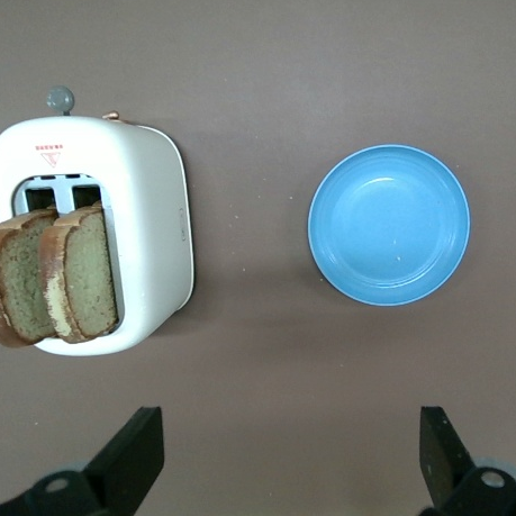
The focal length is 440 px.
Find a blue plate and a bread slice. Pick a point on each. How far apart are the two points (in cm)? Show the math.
Blue plate: at (388, 229), depth ≈ 55.0 cm
Bread slice: at (6, 263), depth ≈ 33.0 cm
Offset across the image ≈ 32.8 cm
Depth offset = 55.0 - 33.0 = 22.0 cm
Straight-line distance = √(offset across the image² + depth offset²) = √(32.8² + 22.0²) = 39.5 cm
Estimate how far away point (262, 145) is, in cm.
53.5
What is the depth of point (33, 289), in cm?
36.0
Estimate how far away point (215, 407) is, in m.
0.597
